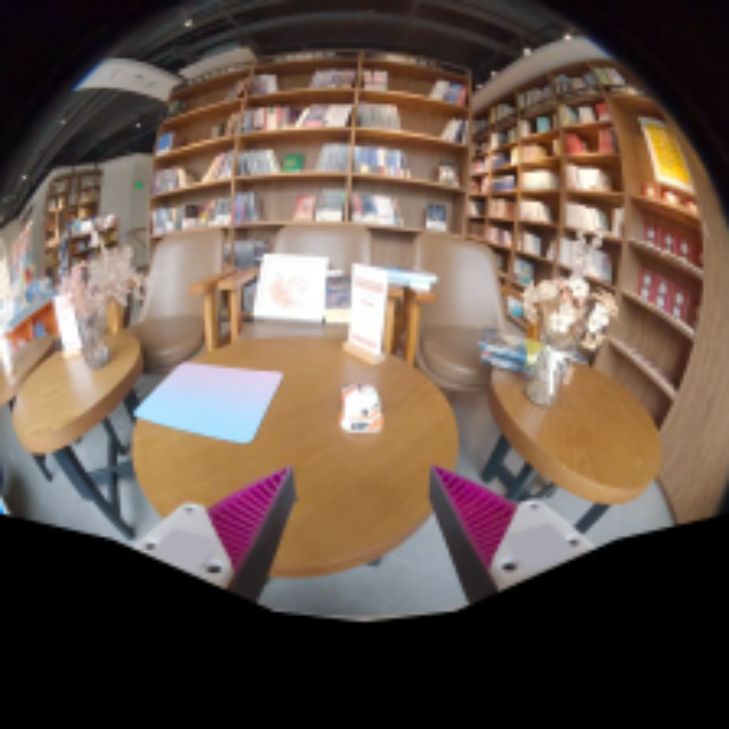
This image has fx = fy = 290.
Based on this photo, what's the distance between the surface at (379, 388) and the small pale mouse located at (362, 411)? Answer in inches. Number only. 5.0
Which is nearer in depth, the surface at (359, 590) or the surface at (196, 265)? surface at (359, 590)
How far does the flower vase located at (558, 327) lie from the point of view of this shot? Answer in inches. Number only. 16.3
How far does the camera sit from the round wooden table located at (327, 473)? Answer in inches. Number only. 14.4
Judge whether the white upright panel located at (294, 288) lies more than 80 inches away from the camera. Write 1 for yes and 0 for no. 0
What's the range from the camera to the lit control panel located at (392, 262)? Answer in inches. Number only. No lit control panel in view
Looking at this photo, what's the depth of the surface at (496, 353)? Answer in inches. Number only. 27.3
